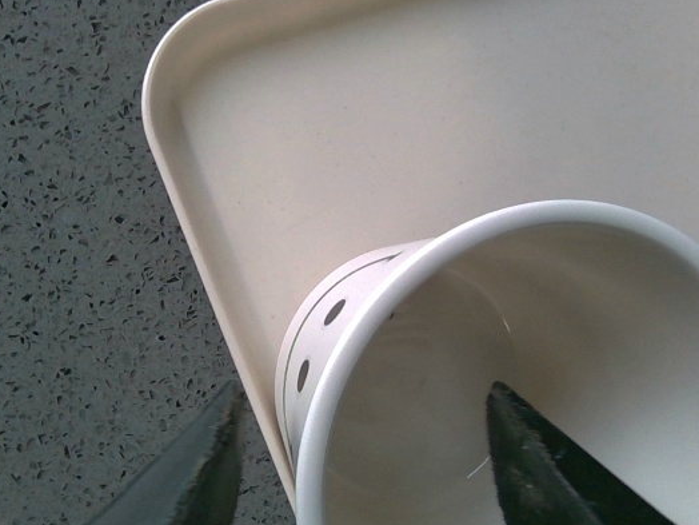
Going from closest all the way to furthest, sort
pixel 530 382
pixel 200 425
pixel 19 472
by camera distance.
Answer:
1. pixel 200 425
2. pixel 19 472
3. pixel 530 382

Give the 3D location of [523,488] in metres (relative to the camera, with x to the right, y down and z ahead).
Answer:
(0.028, 0.036, 0.084)

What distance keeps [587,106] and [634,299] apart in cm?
10.9

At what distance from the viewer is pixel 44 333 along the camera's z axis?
0.155m

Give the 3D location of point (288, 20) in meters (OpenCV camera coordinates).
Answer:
(-0.020, -0.078, 0.171)

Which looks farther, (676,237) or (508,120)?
(508,120)

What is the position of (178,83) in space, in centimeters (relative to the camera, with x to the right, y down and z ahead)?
(-5.3, -5.5, 16.2)

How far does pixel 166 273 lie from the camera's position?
16.4 cm

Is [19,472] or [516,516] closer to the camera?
[516,516]

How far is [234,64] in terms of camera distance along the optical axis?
16.9 centimetres

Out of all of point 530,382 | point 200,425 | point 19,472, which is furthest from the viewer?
point 530,382

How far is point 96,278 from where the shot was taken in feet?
0.522

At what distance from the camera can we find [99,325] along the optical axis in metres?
0.159

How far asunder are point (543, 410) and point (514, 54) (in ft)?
0.406

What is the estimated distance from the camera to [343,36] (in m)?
0.179

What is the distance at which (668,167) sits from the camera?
207 mm

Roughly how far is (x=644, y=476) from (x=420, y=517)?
7.7 centimetres

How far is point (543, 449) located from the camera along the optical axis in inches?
3.13

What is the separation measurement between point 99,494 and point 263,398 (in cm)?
5.8

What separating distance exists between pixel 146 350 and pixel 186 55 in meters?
0.091

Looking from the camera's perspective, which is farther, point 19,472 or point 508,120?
point 508,120

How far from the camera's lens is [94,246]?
159 millimetres

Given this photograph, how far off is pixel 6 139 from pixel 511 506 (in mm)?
165
